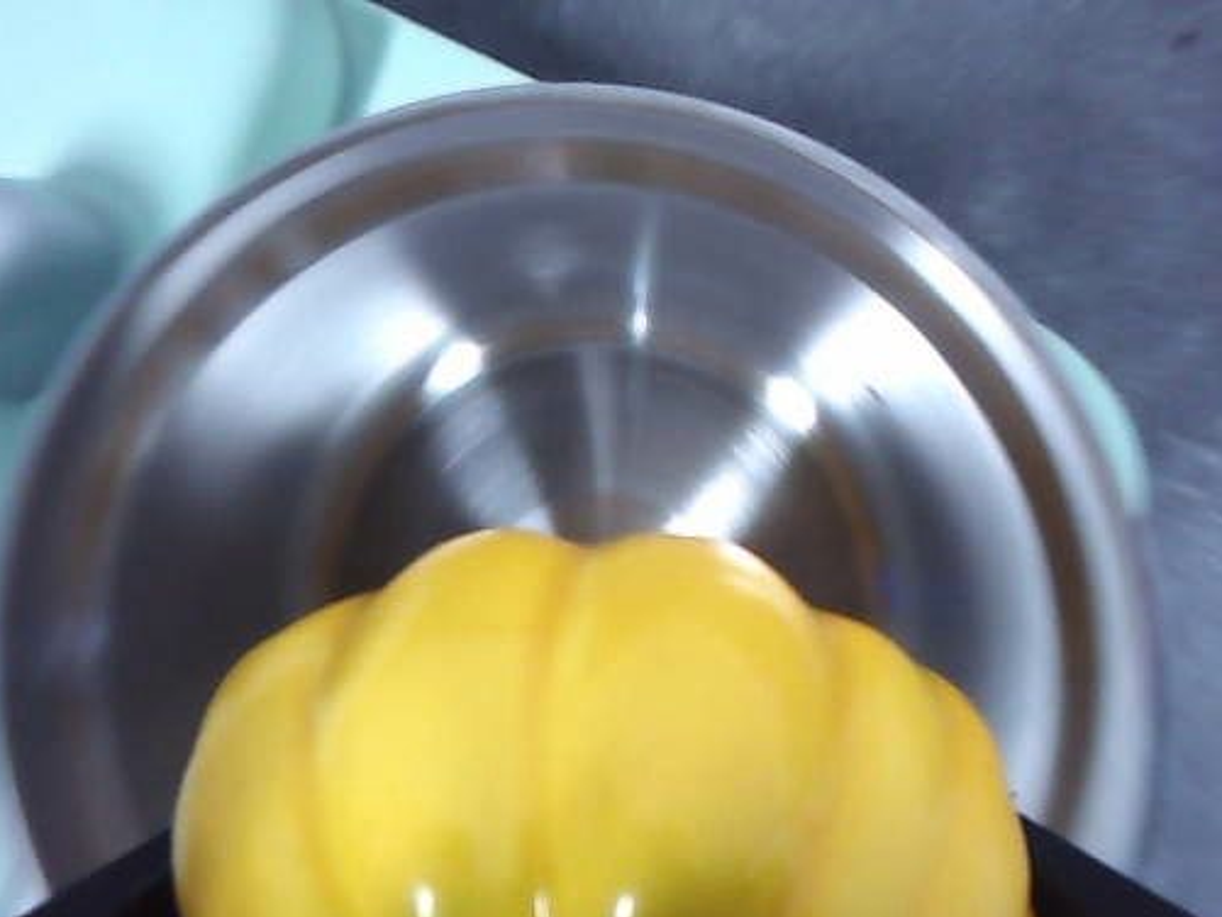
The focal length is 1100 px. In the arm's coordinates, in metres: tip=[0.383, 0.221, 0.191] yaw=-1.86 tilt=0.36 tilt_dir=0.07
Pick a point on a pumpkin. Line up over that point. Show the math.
Pumpkin: at (601, 854)
Spot straight below the gripper: (606, 846)
Error right in the image ≈ 0.005 m
Error up in the image ≈ 0.013 m
Image right, in the arm's axes = (cos(yaw), sin(yaw)) = (cos(-1.86), sin(-1.86)) = (-0.285, -0.958)
Image up, in the arm's axes = (-sin(yaw), cos(yaw)) = (0.958, -0.285)
Move = error right * image right + error up * image up = 0.005 * (-0.285, -0.958) + 0.013 * (0.958, -0.285) = (0.011, -0.008) m
New position = tip + move = (0.383, 0.221) + (0.011, -0.008) = (0.394, 0.213) m
Length of the move = sqrt(0.011^2 + (-0.008)^2) = 0.014 m
Lined up before moving (within 0.02 m)? 0.014 < 0.02, so yes
